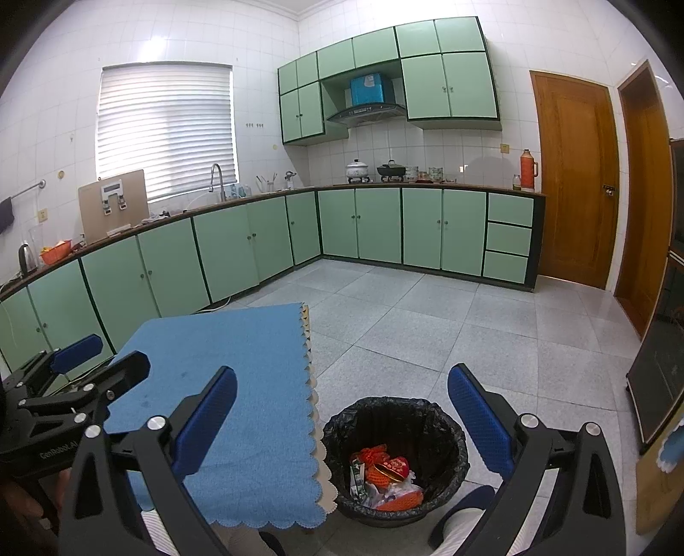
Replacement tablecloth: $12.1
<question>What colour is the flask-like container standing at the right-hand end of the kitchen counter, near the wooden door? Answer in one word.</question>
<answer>Orange</answer>
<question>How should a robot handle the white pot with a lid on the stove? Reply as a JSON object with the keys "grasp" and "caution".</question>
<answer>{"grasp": "hold it firmly by the handles and keep it level", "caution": "it may be hot, and the lid could slip off"}</answer>
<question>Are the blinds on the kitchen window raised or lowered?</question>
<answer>The blinds are lowered over the window.</answer>
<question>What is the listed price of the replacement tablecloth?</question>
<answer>$12.1</answer>
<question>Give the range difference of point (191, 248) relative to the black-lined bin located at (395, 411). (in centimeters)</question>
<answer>Roughly 102.0 cm.</answer>
